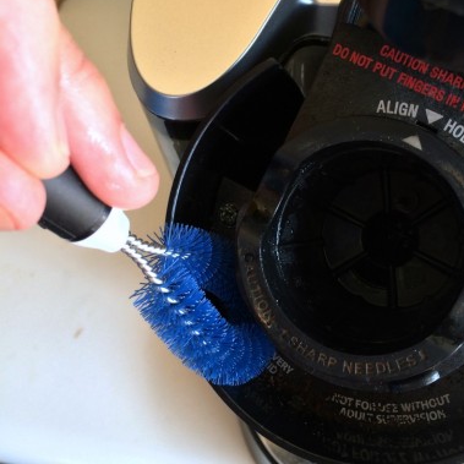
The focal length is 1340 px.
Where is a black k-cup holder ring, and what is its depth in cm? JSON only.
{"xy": [371, 252], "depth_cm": 32.5}
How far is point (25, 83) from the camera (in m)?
0.267
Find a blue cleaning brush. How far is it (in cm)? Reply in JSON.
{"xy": [172, 283], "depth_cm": 31.9}
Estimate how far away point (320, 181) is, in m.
0.318
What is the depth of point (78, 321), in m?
0.403
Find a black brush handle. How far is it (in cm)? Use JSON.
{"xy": [72, 208], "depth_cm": 28.8}
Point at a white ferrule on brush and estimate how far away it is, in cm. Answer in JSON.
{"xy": [109, 233], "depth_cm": 29.6}
